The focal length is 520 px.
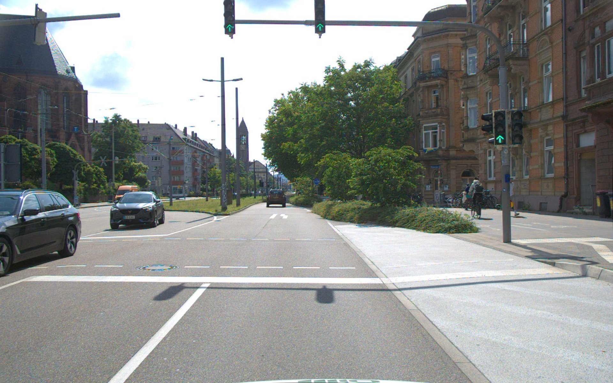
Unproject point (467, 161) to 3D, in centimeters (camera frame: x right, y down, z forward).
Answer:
(1530, -256, 5054)

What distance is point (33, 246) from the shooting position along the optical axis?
387 inches

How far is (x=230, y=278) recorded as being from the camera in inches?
344

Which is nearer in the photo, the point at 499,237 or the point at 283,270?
the point at 283,270

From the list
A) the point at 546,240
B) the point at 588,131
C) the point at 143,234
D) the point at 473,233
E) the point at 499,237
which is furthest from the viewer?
the point at 588,131

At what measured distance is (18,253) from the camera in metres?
9.43

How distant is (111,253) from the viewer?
39.3 feet

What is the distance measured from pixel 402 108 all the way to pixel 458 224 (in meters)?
37.1

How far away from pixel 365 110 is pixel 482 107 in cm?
2513

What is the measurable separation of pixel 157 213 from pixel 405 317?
18011 millimetres

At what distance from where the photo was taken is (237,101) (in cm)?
4431

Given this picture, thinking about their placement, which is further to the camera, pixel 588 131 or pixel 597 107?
pixel 588 131

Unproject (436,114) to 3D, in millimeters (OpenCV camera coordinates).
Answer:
(12164, -6872, 50249)

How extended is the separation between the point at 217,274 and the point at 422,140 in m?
44.7

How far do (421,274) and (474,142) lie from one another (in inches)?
1189

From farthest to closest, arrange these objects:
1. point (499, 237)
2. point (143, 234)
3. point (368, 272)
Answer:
point (143, 234) → point (499, 237) → point (368, 272)

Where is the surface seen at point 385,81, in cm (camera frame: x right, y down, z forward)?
(760, -1045, 5272)

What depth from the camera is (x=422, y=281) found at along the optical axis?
820cm

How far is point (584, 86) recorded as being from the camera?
20.9 metres

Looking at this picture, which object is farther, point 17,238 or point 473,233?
point 473,233

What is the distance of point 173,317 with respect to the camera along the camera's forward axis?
6.02 m

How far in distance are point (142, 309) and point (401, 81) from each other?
54.1m

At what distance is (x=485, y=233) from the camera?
1549cm
